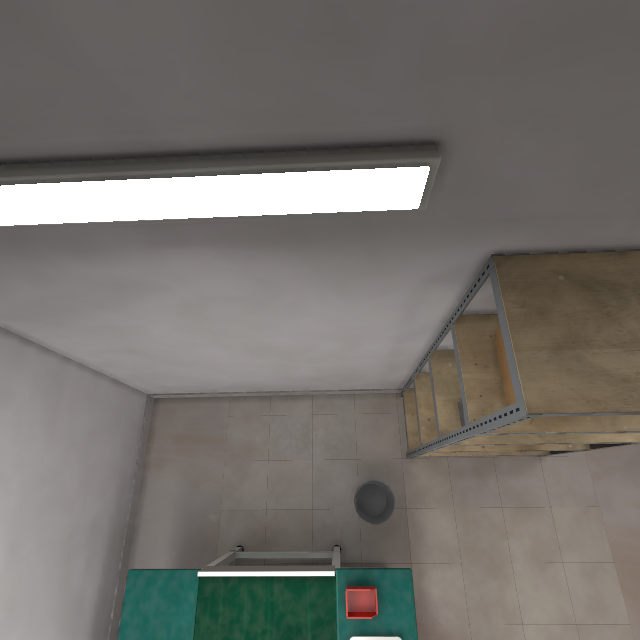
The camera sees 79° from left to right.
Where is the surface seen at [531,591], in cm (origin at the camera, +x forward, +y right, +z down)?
(225.6, 124.1, 159.2)

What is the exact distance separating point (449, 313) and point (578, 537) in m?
1.94

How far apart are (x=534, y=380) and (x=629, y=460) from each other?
7.476 ft

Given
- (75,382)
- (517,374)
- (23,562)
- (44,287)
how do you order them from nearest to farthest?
1. (517,374)
2. (44,287)
3. (23,562)
4. (75,382)

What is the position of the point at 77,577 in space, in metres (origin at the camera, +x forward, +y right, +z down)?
(1.962, -1.237, 1.313)

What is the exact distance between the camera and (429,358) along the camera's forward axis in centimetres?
186.6

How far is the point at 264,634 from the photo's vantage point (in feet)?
5.35

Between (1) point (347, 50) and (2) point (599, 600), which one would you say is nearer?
(1) point (347, 50)

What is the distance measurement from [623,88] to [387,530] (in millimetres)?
2463

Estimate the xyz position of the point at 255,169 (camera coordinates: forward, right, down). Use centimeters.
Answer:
(73.7, -12.4, -28.8)

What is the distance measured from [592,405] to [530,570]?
198.0 cm

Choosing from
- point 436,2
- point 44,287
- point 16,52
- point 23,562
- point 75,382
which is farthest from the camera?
point 75,382

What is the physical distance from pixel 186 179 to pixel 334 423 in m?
2.20

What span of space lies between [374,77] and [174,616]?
6.904 feet

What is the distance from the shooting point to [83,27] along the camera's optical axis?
0.54 meters

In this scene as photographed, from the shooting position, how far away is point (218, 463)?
2.62m

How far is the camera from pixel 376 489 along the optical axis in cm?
250.4

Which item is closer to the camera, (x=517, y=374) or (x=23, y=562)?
(x=517, y=374)

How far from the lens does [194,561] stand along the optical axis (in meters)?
2.40

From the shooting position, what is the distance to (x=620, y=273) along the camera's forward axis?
105.2cm

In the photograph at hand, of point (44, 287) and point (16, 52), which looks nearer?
point (16, 52)

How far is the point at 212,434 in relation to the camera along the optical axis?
2.69 metres

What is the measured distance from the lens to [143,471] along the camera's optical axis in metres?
2.62
